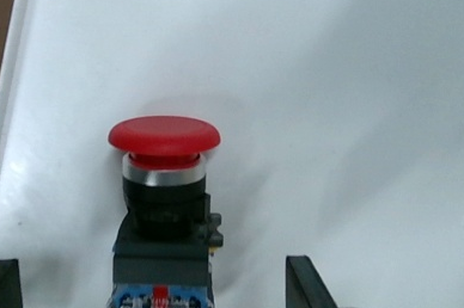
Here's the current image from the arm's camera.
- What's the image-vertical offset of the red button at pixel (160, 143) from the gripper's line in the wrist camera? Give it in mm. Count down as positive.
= -36
